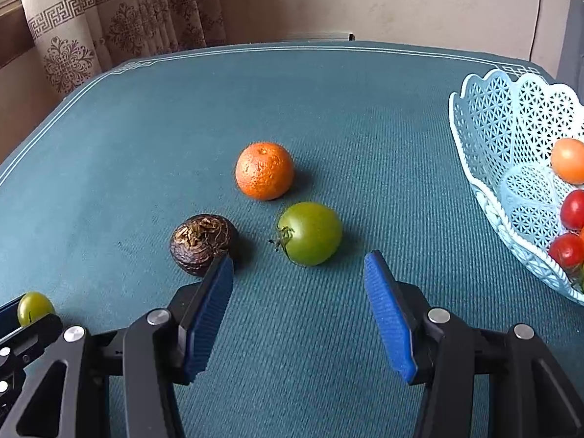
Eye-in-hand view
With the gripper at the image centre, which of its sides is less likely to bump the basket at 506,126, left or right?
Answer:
left
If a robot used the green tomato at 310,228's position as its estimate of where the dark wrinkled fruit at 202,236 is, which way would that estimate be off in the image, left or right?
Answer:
right
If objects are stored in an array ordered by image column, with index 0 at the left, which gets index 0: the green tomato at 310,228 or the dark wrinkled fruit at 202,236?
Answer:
the dark wrinkled fruit
